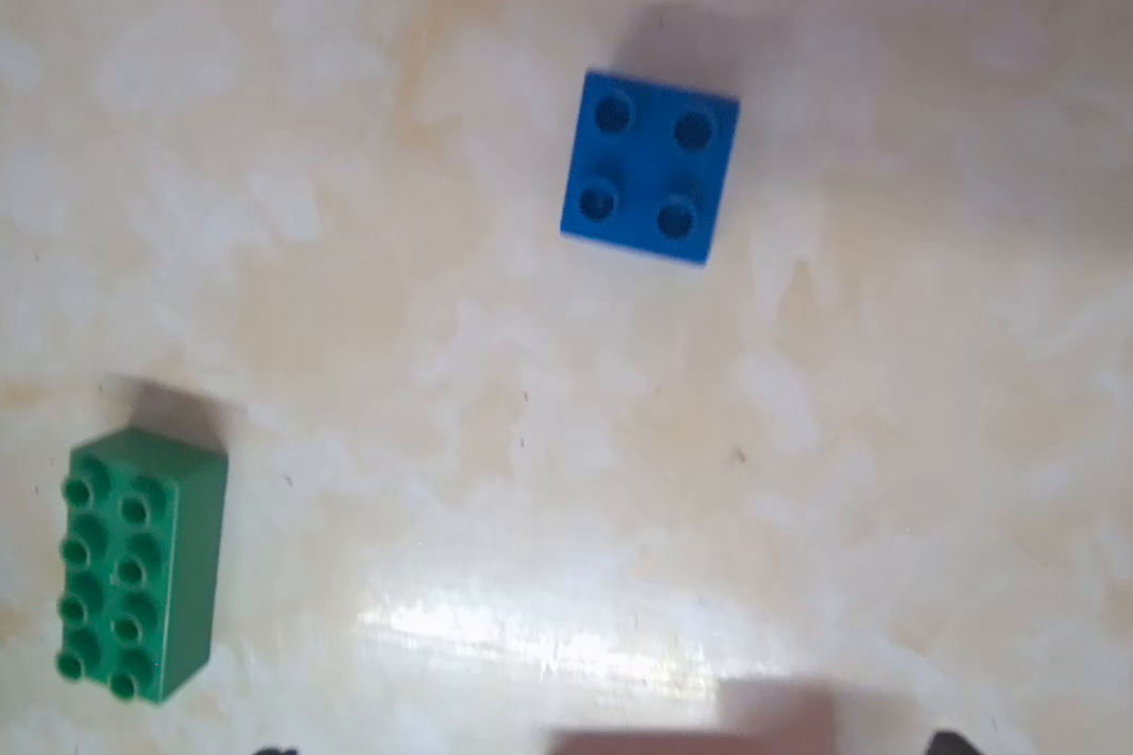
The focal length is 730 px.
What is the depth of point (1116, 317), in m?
0.16
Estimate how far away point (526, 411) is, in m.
0.18
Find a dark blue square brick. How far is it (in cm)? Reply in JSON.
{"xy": [652, 134], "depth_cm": 14.7}
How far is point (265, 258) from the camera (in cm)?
18.7
